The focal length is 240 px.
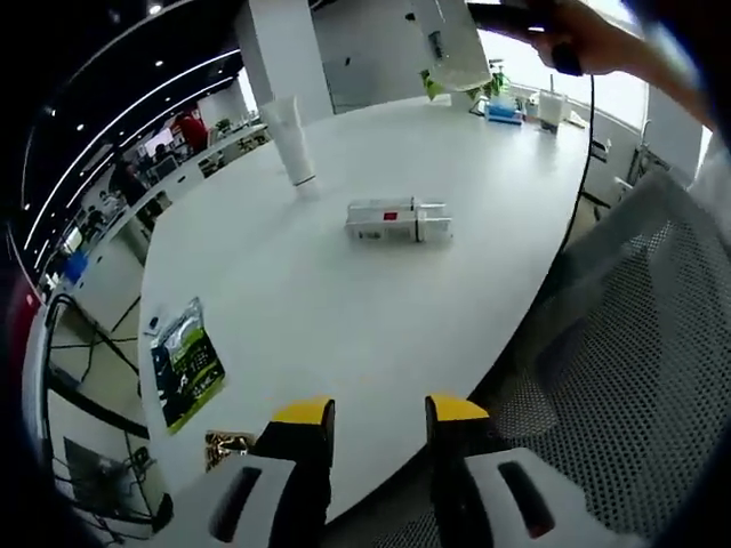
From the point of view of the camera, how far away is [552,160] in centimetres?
40.8

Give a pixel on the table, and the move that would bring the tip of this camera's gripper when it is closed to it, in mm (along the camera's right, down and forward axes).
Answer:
(343, 319), offset (-29, -22, 97)

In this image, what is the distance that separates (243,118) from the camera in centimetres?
379.7

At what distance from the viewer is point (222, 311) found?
0.252 m

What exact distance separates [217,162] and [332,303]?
3716 mm

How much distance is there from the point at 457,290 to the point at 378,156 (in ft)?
1.280

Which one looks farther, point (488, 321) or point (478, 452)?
point (488, 321)

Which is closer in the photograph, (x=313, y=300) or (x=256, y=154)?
(x=313, y=300)

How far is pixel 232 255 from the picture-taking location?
12.74 inches

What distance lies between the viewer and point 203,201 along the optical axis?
556 mm

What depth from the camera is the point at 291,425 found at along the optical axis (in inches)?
3.17

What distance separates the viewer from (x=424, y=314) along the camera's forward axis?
0.210 meters

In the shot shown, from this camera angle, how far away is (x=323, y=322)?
0.221 m

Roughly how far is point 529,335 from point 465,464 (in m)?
0.170

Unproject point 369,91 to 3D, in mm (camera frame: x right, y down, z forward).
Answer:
(-98, -2604, 2412)

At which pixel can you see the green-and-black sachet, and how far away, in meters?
[185, 364], 0.207 meters

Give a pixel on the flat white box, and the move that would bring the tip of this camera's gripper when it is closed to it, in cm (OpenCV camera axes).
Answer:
(398, 222), offset (2.6, -12.3, 13.3)

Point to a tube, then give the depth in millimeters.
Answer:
[291, 143], 310 millimeters

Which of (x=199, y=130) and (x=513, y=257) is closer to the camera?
(x=513, y=257)

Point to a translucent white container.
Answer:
(451, 43)

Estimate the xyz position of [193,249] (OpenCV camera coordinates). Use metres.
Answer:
(-0.361, -0.077, 0.371)

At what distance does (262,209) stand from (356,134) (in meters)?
0.444
